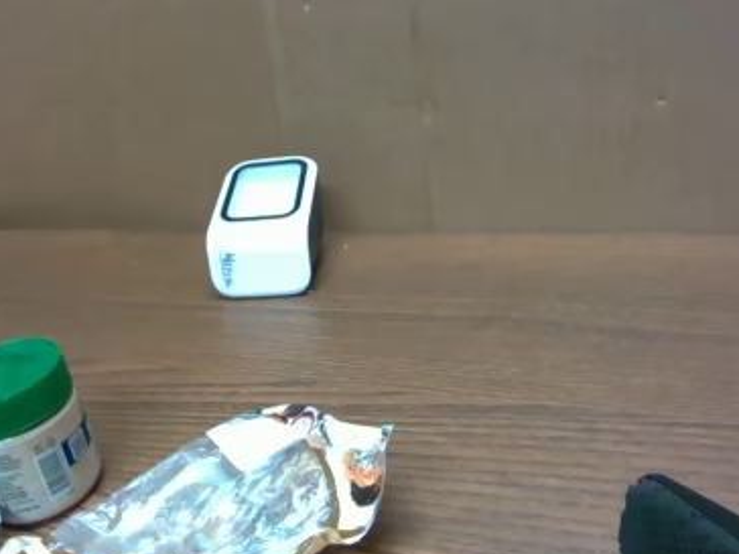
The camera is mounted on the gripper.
does the gripper need to shift right to line up with the jar near x=7, y=396
Write 1 for yes and 0 for no.
Answer: 0
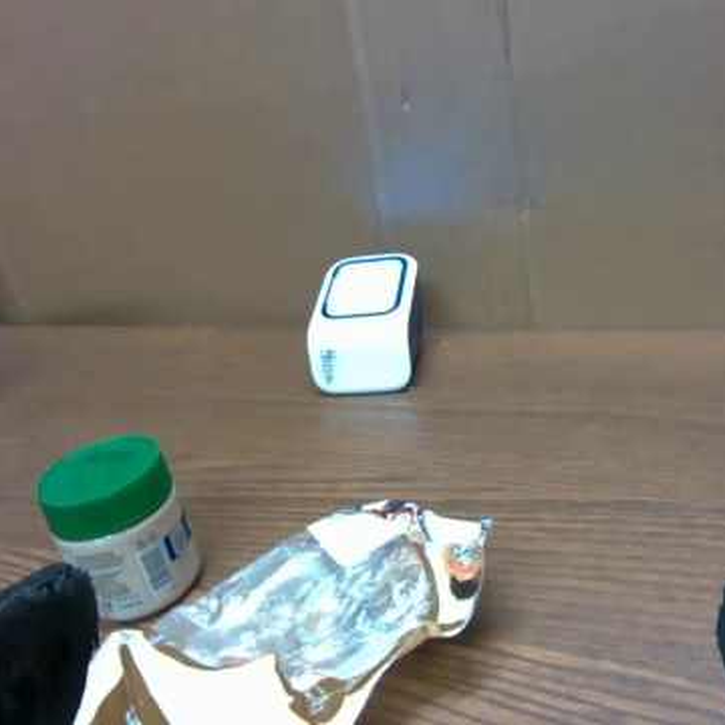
does the gripper need to shift right to line up with the jar near x=105, y=492
Write 1 for yes and 0 for no.
Answer: 0
